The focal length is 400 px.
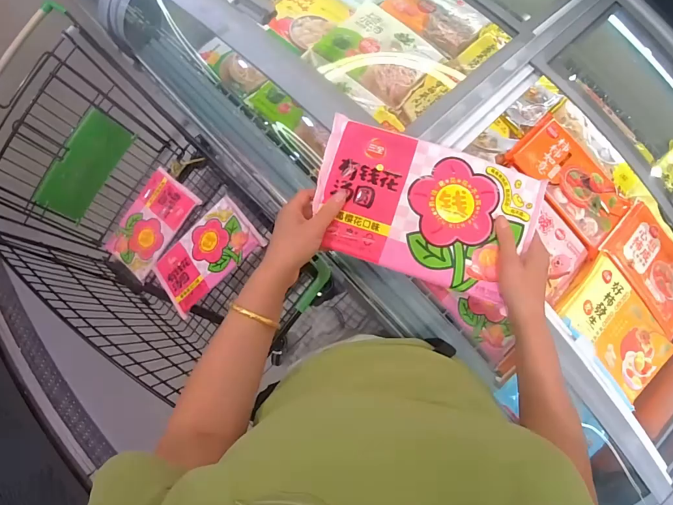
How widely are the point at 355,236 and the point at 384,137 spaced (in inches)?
5.06

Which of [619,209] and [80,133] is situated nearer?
[619,209]

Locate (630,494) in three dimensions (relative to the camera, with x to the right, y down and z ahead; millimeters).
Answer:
(514, 416, 457)

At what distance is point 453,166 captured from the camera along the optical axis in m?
0.460

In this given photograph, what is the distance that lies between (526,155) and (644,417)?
1.974 feet

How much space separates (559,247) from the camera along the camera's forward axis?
0.715 metres

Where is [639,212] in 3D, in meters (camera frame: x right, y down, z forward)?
(0.648, -0.097, 0.675)

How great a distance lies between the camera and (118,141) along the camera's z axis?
0.860m

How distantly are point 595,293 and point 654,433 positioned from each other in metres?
0.317

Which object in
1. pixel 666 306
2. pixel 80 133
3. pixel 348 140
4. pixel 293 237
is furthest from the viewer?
pixel 80 133

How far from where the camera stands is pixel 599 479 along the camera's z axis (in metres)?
0.550

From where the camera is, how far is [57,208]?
81.7 centimetres

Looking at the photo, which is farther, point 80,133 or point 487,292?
point 80,133

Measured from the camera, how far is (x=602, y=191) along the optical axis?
2.336ft

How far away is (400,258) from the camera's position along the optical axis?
46.8 cm

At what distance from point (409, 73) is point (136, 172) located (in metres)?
0.732

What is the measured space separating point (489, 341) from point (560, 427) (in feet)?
1.338

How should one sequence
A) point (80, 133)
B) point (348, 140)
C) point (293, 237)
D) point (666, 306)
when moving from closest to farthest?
1. point (293, 237)
2. point (348, 140)
3. point (666, 306)
4. point (80, 133)

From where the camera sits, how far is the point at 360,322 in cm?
138.6

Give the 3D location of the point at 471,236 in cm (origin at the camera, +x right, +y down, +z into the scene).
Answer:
(15.9, -2.1, 45.5)

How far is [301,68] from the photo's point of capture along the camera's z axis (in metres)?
0.524

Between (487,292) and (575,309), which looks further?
(575,309)

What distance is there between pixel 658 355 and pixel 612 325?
14.7cm
